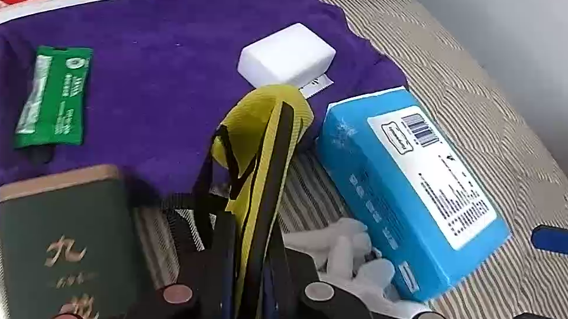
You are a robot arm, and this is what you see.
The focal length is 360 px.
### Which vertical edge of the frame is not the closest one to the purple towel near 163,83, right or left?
right

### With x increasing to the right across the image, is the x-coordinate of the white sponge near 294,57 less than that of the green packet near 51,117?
no

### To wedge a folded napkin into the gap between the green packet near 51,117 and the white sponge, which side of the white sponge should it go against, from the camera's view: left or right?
left

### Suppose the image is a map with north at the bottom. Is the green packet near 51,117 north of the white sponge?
yes

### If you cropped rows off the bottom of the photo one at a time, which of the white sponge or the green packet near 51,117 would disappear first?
the green packet

